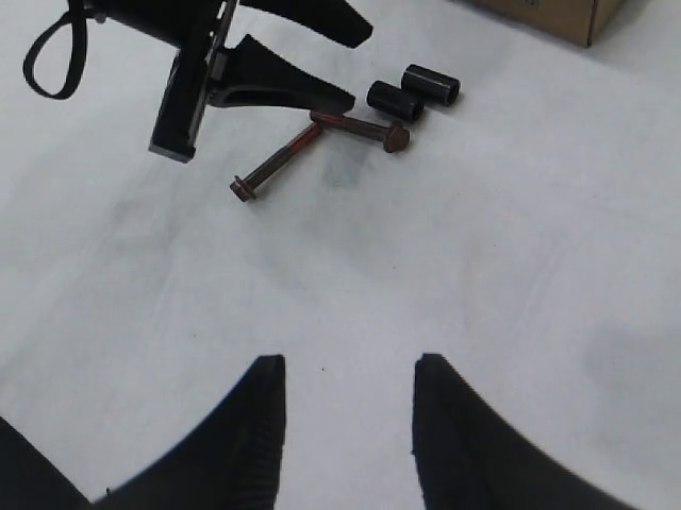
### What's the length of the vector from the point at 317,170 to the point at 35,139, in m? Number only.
0.261

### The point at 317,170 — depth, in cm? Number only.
34.6

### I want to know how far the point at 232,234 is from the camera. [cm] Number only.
35.1

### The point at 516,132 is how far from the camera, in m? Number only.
0.311

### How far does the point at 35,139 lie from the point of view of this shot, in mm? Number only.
441

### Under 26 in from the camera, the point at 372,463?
Yep.

